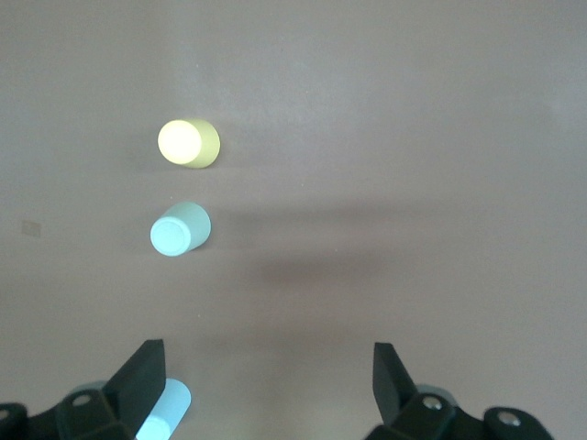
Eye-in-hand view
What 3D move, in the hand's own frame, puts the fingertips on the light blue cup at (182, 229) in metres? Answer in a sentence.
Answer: It needs 0.141m left, 0.011m up and 0.325m forward.
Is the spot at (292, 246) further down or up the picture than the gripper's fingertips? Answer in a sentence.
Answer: The spot at (292, 246) is further up in the picture.
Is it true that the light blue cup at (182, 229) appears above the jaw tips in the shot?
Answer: Yes.
